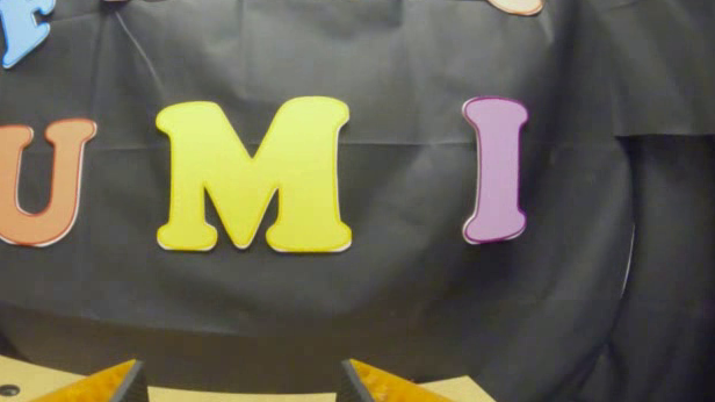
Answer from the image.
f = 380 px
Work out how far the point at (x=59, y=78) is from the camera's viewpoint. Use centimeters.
58.5 cm
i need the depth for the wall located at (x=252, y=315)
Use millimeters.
630 mm
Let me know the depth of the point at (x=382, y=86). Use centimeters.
70.0 cm
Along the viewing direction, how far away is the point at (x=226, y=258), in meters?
0.625 m
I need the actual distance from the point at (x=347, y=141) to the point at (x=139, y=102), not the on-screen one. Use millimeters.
419 mm
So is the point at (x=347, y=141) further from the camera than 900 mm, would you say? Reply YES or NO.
NO
